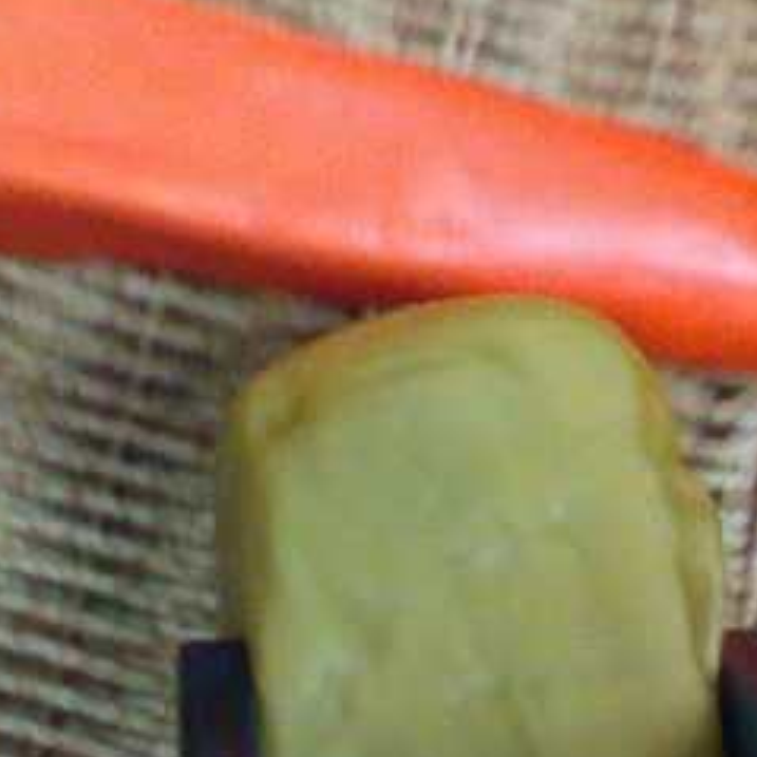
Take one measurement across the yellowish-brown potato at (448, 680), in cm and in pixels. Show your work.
True size ~ 4.5 cm
Edges: (256, 700), (719, 652)
Size in pixels = sqrt((719 - 256)**2 + (700 - 652)**2) = 465 px
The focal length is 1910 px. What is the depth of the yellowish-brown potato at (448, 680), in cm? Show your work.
Distance = focal length * true size / size in pixels = 1910 * 4.5 / 465 = 18.5 cm
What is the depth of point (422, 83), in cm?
24.1
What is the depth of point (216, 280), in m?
0.25
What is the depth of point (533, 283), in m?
0.24
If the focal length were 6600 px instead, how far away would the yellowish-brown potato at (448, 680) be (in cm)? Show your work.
Distance = focal length * true size / size in pixels = 6600 * 4.5 / 465 = 63.9 cm
